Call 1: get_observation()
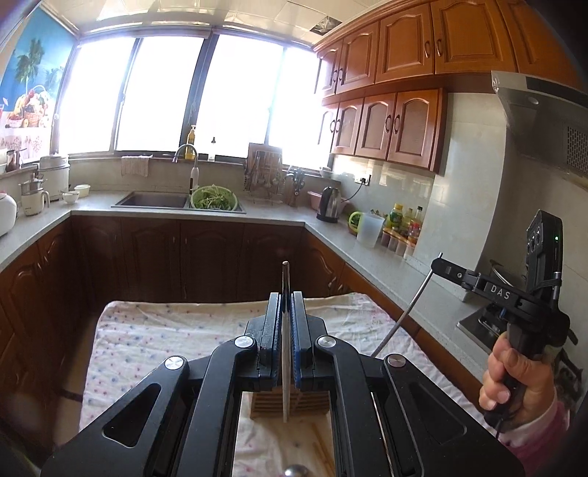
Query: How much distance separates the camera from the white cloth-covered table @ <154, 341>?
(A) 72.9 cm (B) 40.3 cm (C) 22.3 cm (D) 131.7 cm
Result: (B) 40.3 cm
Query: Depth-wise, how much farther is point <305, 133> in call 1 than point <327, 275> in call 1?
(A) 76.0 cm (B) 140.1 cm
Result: (A) 76.0 cm
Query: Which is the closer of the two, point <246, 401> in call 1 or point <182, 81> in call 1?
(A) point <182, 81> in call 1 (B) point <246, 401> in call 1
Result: (B) point <246, 401> in call 1
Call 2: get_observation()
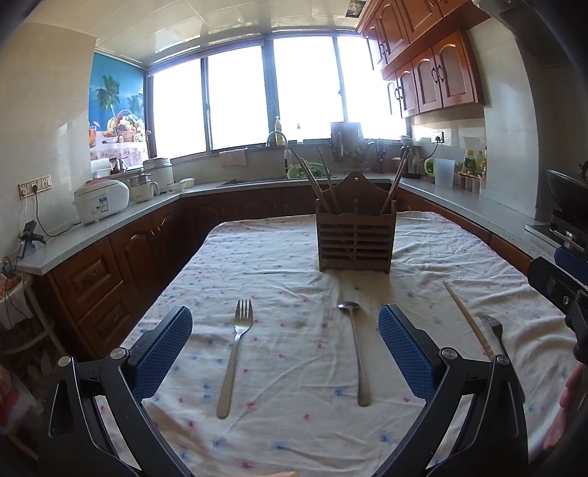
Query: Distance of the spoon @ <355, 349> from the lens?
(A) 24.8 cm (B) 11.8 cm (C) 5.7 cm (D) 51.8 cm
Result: (A) 24.8 cm
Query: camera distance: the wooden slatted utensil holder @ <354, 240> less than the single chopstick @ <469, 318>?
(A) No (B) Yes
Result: (A) No
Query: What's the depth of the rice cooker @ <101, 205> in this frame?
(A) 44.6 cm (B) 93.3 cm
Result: (B) 93.3 cm
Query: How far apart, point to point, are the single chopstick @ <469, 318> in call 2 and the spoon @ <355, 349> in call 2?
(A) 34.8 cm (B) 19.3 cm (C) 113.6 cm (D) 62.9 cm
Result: (B) 19.3 cm
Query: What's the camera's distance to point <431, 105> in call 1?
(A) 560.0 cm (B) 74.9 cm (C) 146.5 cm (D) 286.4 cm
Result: (B) 74.9 cm
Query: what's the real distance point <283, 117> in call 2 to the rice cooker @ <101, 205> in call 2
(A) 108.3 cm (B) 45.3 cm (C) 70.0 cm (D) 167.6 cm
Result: (D) 167.6 cm
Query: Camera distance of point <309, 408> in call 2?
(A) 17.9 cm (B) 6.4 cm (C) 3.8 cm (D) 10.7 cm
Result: (A) 17.9 cm
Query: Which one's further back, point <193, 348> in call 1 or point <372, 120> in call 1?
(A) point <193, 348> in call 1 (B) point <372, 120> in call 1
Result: (B) point <372, 120> in call 1
